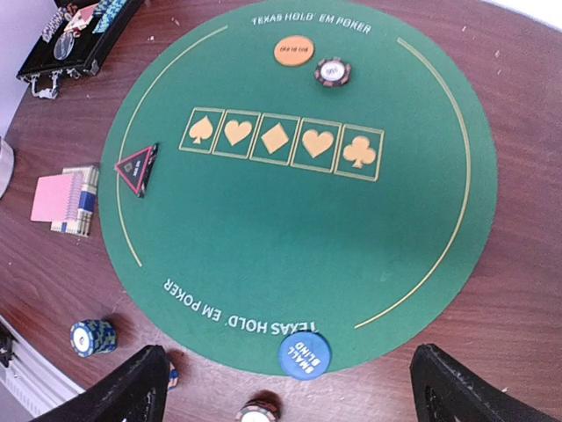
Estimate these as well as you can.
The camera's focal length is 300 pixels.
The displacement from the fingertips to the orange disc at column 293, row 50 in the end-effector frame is 8mm right, 133mm up and 326mm forward.
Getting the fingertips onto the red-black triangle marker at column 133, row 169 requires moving 184mm left, 1mm up and 252mm forward.
